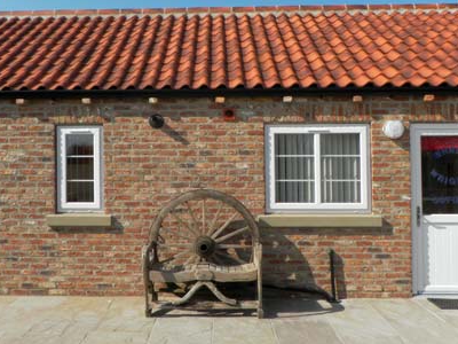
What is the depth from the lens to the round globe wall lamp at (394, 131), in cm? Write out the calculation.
Edges: (381, 129), (405, 129)
True size parallel to the image plane ≈ 32.7 cm
Size in pixels = 405 − 381 = 24 px
Focal length ≈ 410 px
Distance from the camera = focal length × true size ÷ size in pixels = 410 × 32.7 ÷ 24 = 558.6 cm
